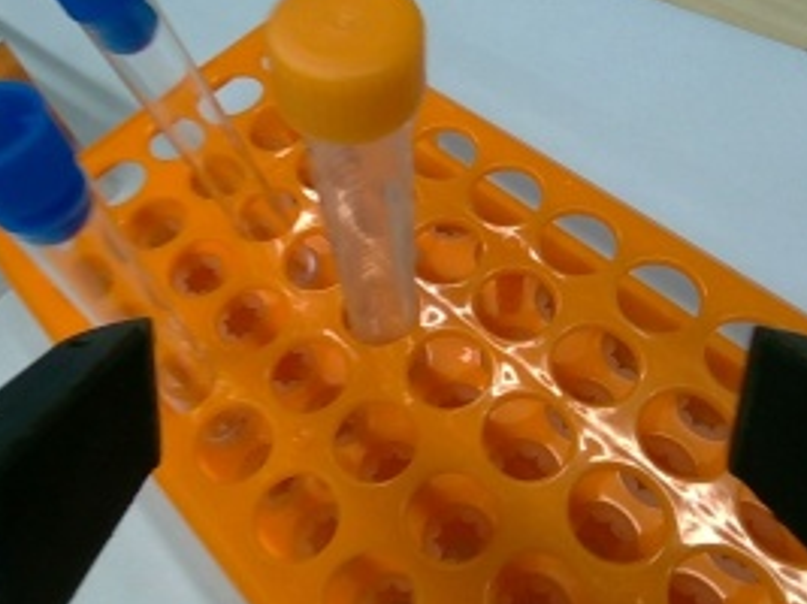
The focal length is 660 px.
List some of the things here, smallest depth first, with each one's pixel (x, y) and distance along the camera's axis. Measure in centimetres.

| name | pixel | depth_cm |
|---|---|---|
| clear plastic tube | [364, 191] | 10.2 |
| clear plastic tube | [98, 270] | 10.8 |

